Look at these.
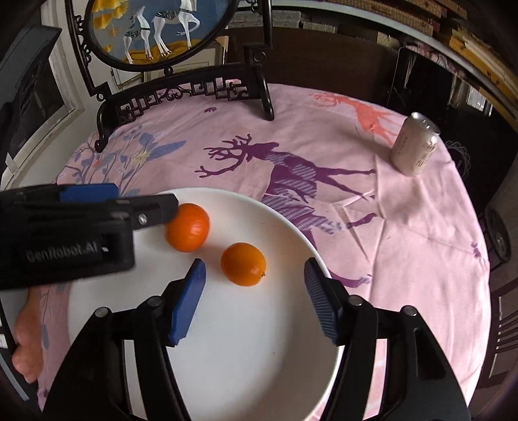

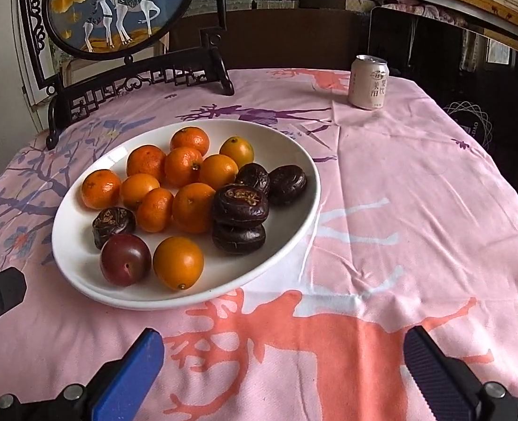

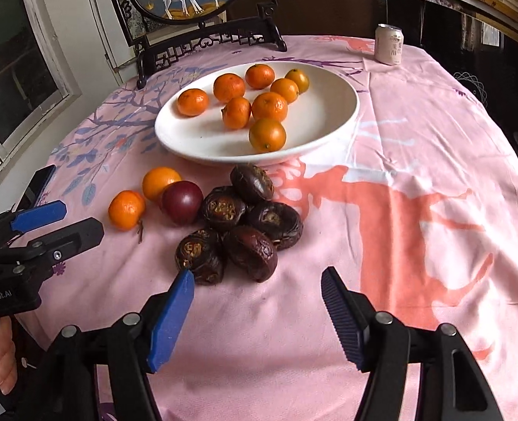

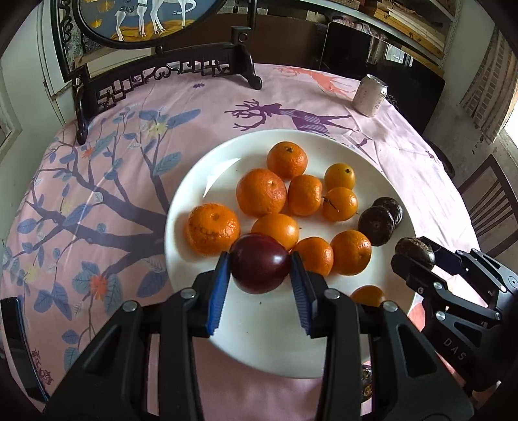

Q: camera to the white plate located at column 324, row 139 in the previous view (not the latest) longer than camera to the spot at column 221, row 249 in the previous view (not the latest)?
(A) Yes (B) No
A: A
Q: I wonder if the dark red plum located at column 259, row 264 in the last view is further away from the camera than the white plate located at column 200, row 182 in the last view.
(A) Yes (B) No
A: B
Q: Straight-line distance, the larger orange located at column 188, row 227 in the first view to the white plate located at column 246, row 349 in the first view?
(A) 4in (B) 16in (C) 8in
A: A
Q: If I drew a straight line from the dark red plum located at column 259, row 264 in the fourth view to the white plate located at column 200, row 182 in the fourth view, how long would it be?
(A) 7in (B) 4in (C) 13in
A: B
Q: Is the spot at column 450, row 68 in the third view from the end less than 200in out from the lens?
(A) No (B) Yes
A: B
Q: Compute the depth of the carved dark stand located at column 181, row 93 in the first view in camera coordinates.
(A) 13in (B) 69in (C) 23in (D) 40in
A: A
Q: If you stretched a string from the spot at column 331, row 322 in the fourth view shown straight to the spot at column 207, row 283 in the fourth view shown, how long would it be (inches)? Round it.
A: 2in
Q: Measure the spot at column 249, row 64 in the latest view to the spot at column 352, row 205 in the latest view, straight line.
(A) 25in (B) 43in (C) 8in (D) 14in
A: D
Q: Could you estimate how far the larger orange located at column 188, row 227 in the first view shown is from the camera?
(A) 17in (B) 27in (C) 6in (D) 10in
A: C
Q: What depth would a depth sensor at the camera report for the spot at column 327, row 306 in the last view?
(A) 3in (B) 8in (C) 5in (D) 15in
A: A
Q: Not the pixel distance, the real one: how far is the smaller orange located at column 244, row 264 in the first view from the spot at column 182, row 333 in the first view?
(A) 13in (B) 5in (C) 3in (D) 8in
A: C
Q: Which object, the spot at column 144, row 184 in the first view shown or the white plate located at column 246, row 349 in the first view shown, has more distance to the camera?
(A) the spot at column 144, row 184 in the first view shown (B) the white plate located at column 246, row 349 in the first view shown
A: A
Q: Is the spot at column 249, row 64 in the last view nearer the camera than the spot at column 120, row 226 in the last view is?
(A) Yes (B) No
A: B
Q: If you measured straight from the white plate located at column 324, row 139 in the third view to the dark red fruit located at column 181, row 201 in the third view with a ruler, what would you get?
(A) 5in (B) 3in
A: A
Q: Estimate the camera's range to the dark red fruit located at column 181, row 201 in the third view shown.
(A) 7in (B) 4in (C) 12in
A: A
